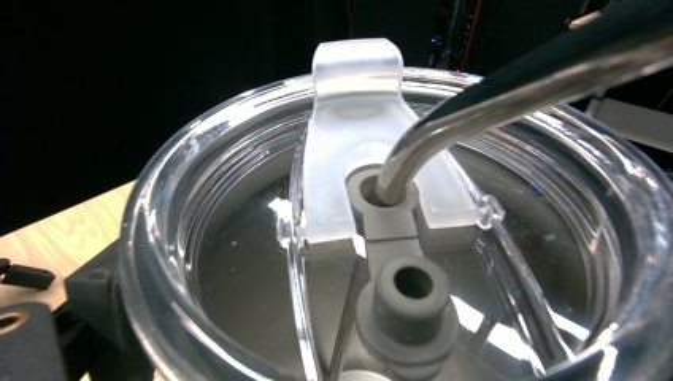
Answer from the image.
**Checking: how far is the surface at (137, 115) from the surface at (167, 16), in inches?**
14.7

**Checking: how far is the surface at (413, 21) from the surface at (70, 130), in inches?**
57.7

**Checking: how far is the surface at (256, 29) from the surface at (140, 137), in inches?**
26.2

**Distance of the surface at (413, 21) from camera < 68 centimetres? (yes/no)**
no

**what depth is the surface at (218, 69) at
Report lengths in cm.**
144.9

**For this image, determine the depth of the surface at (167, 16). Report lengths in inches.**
48.4

